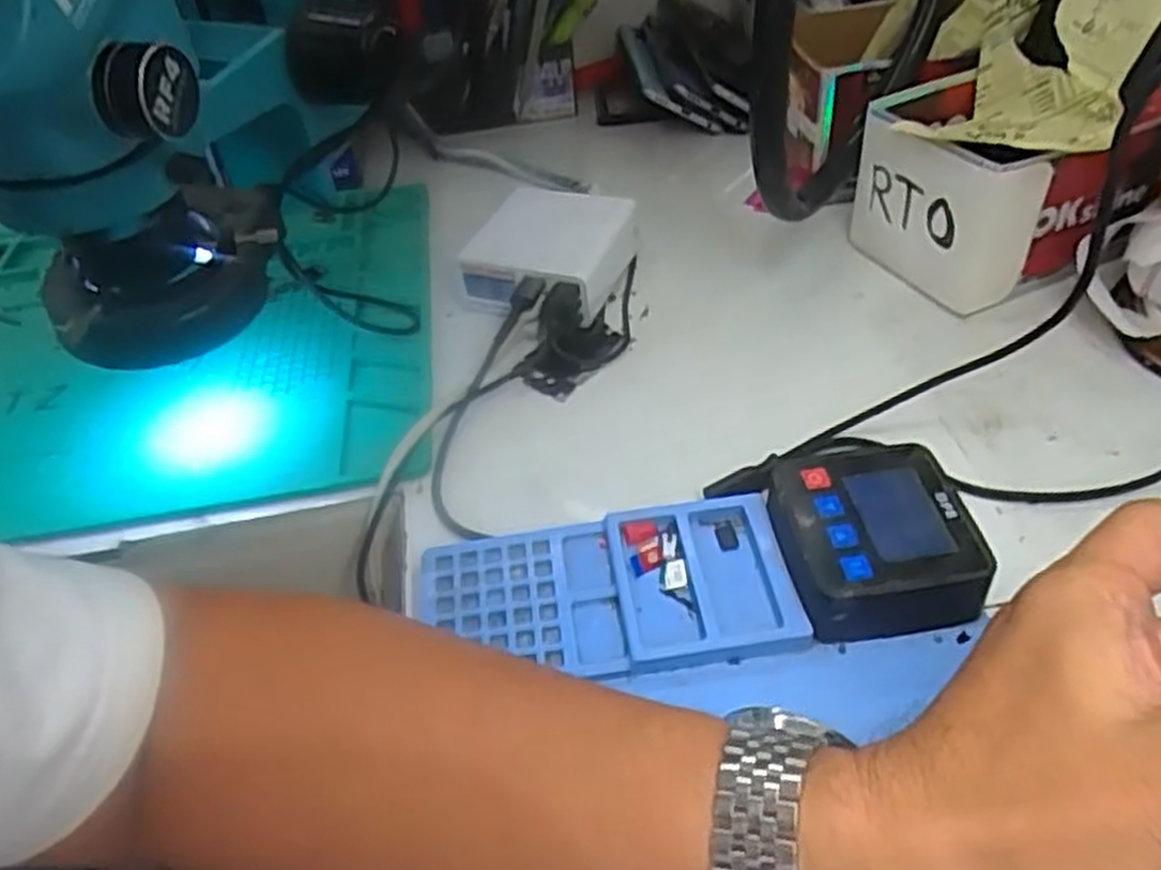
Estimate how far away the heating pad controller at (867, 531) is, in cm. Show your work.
Edge pixels: (777, 542), (987, 544)
Physical size ≈ 8.5 cm
Apparent size = sqrt((987 - 777)^2 + (544 - 542)^2) = 210 px
Focal length ≈ 860 px
Depth = focal length * physical size / apparent size = 860 * 8.5 / 210 = 34.8 cm
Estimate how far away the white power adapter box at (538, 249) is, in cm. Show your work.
Edge pixels: (459, 254), (636, 254)
Physical size ≈ 11.1 cm
Apparent size = 636 - 459 = 177 px
Depth = focal length * physical size / apparent size = 860 * 11.1 / 177 = 53.9 cm
